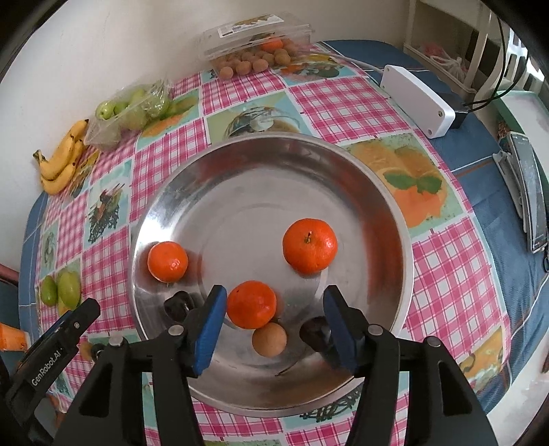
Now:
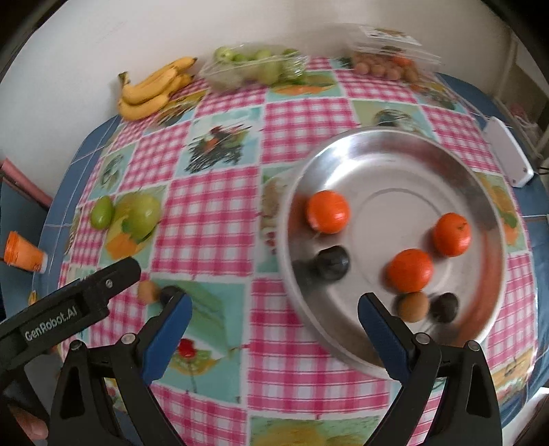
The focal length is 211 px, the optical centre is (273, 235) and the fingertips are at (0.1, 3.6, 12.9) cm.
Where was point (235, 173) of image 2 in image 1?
[115, 237]
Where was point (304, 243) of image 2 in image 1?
[157, 294]
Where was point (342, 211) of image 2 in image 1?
[174, 259]
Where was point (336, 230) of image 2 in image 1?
[177, 277]
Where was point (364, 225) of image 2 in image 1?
[211, 261]
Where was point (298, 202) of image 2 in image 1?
[142, 259]
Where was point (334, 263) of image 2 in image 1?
[173, 311]
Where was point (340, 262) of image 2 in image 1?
[179, 309]
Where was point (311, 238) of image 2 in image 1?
[163, 288]
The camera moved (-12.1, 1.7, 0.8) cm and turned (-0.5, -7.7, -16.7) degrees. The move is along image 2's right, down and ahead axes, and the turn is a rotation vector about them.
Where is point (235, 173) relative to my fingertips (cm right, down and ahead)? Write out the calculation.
Match in image 1: (115, 237)
Lens distortion: too large to triangulate
Depth ≈ 23.3 cm
Right of the camera ≈ -4.3 cm
Down from the camera ≈ -7.2 cm
From the fingertips = (right, down, depth) - fingertips = (-4.3, -7.2, 23.3) - (0.1, 3.6, 12.9) = (-4.4, -10.8, 10.4) cm
Between the fingers? no
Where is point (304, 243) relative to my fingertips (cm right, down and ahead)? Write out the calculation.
Match in image 1: (157, 294)
Lens distortion: too large to triangulate
Depth ≈ 17.6 cm
Right of the camera = (x - centre x) * depth / focal length = (304 - 273) * 17.6 / 211 = 2.6 cm
Down from the camera = (y - centre y) * depth / focal length = (243 - 235) * 17.6 / 211 = 0.7 cm
From the fingertips = (right, down, depth) - fingertips = (2.6, 0.7, 17.6) - (0.1, 3.6, 12.9) = (2.5, -2.9, 4.7) cm
Between the fingers? no
